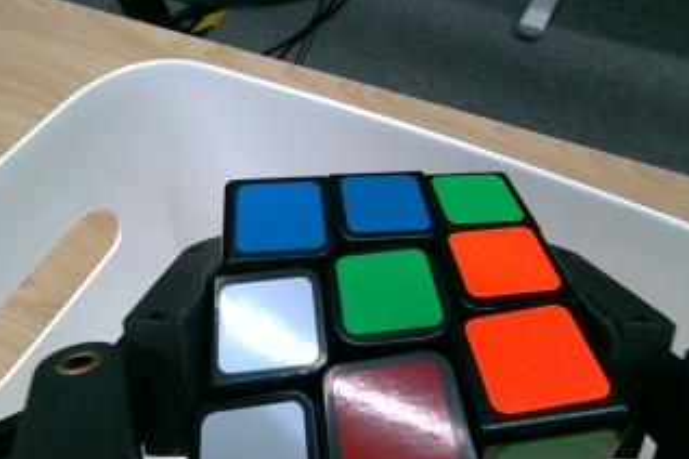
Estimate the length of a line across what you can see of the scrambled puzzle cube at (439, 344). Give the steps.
Actual size ≈ 6.0 cm
Edges: (209, 344), (596, 344)
Size in pixels = 596 - 209 = 387 px
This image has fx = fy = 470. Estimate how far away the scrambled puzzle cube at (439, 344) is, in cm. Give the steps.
Distance = focal length · actual size / size in pixels = 470 · 6.0 / 387 = 7.3 cm
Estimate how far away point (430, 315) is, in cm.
7.7
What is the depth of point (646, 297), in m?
0.142
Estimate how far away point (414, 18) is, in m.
1.367
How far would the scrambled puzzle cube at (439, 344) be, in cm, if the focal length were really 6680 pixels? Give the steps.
Distance = focal length · actual size / size in pixels = 6680 · 6.0 / 387 = 103.6 cm
